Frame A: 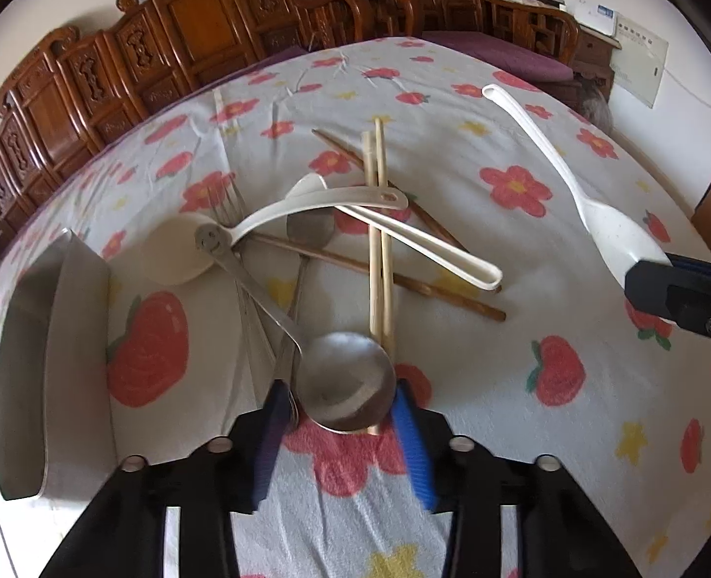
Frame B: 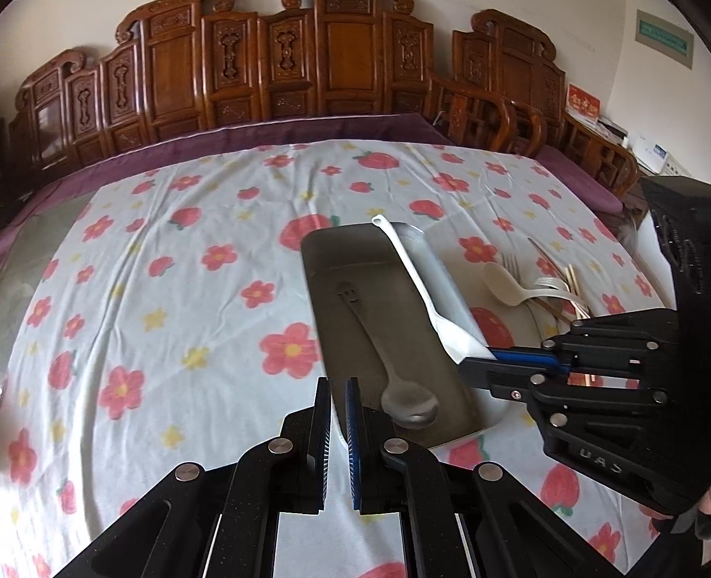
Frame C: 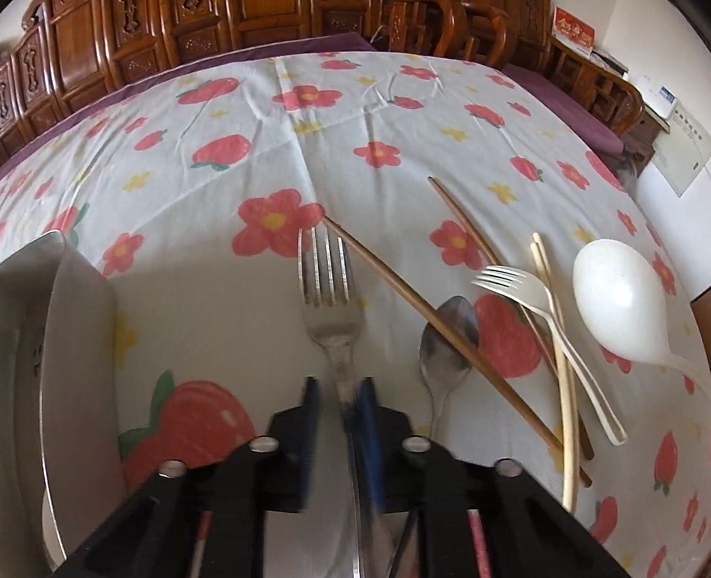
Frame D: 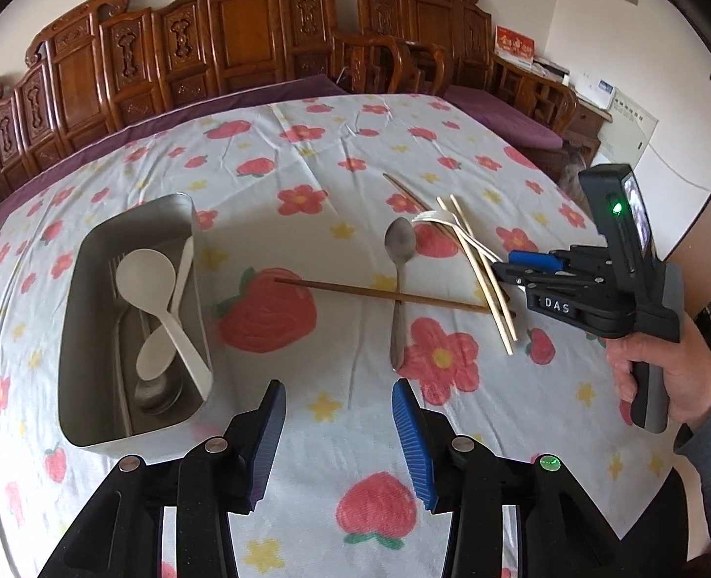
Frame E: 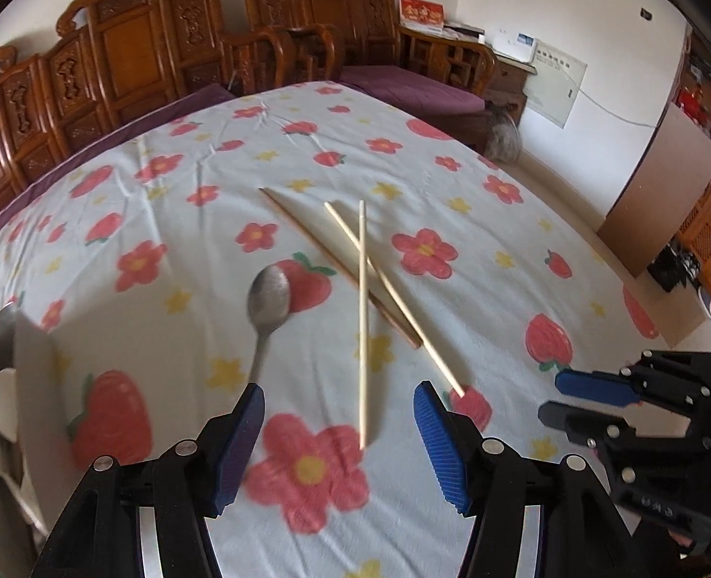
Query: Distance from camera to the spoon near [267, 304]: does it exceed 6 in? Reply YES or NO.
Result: YES
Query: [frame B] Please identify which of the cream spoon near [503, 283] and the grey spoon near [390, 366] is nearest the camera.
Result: the grey spoon
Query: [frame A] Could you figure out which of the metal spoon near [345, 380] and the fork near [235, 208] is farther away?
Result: the fork
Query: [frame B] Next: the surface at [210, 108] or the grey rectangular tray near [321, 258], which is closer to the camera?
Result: the grey rectangular tray near [321, 258]
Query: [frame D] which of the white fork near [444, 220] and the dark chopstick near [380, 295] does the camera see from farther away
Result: the white fork
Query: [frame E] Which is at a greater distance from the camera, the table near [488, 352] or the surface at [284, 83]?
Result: the surface at [284, 83]
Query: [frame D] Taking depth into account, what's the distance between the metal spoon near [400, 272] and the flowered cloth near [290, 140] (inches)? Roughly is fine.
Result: about 11 in
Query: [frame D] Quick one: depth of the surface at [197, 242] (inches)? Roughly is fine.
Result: about 8 in
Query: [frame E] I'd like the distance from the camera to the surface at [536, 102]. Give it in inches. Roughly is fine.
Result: about 46 in
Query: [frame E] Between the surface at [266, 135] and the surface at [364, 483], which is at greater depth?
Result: the surface at [266, 135]
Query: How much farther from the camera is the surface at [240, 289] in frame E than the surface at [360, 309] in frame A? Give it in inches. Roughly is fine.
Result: 2 in
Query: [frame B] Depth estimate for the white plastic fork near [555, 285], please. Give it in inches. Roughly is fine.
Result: about 13 in
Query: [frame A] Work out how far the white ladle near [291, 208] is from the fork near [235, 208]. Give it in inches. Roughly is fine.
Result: about 3 in
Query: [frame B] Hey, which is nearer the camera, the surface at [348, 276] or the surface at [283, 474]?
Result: the surface at [283, 474]
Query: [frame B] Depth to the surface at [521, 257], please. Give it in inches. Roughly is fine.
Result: about 15 in
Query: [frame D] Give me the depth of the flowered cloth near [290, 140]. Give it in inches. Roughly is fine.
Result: about 16 in
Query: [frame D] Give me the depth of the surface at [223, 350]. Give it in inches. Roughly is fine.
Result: about 8 in
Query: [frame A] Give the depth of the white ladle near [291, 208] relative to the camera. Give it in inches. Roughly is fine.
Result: about 6 in
